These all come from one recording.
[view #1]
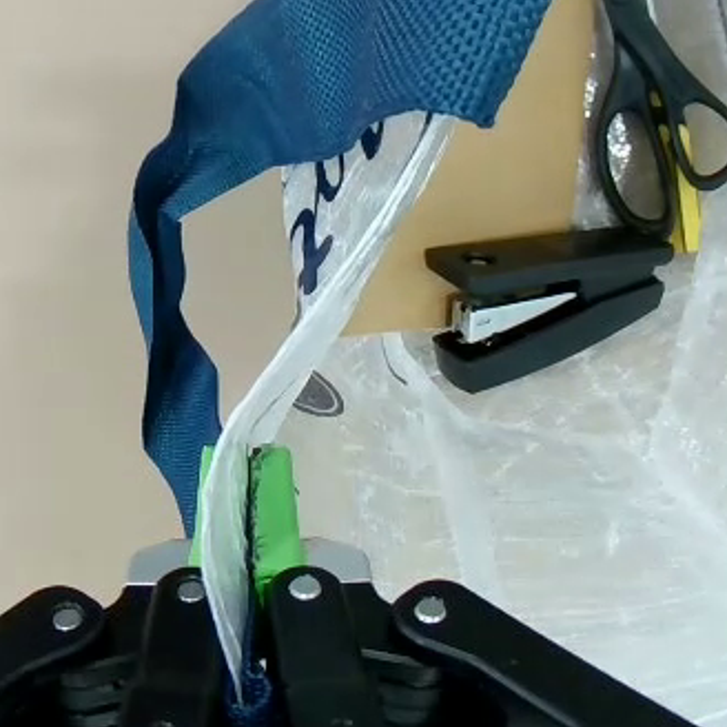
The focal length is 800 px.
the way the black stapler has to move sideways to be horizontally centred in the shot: left.
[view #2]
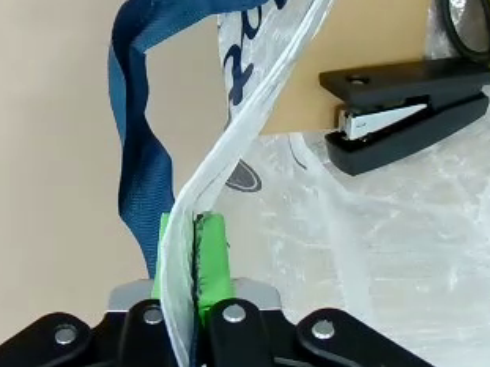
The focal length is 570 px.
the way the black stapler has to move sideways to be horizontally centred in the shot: left.
